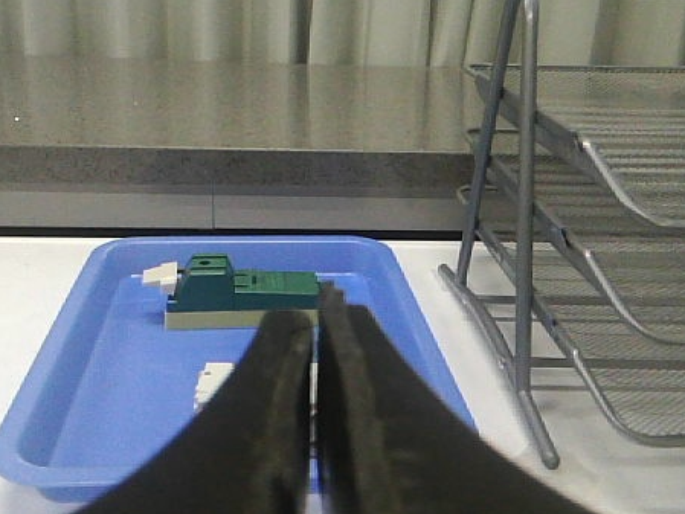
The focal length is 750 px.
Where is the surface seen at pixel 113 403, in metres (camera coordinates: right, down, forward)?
(-0.146, 0.092, 0.484)

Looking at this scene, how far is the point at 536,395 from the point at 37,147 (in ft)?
1.657

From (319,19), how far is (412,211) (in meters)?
0.625

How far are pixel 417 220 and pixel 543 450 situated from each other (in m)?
0.363

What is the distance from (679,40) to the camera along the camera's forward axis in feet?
4.372

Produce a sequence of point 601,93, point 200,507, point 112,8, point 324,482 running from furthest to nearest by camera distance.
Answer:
1. point 112,8
2. point 601,93
3. point 324,482
4. point 200,507

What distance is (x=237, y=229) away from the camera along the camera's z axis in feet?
2.537

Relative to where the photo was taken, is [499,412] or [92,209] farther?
[92,209]

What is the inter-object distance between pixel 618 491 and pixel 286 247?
34.3 cm

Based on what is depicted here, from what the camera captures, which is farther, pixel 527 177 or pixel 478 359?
pixel 478 359

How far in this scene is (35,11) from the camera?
123.2 centimetres

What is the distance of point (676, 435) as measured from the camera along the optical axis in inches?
16.19

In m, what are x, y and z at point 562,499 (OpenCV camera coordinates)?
(0.020, 0.022, 0.072)

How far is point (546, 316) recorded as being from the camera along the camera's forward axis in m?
0.463

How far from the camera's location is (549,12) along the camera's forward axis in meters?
1.331

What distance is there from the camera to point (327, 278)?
679 mm

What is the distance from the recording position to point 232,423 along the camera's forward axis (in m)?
0.085

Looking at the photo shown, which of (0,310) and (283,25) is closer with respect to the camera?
(0,310)

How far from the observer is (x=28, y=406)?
43.1 cm

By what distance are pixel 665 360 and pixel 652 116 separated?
0.736 ft

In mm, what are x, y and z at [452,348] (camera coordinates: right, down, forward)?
(83, 68, 580)

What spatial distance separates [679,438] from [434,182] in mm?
396

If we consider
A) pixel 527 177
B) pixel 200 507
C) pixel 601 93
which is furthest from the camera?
pixel 601 93
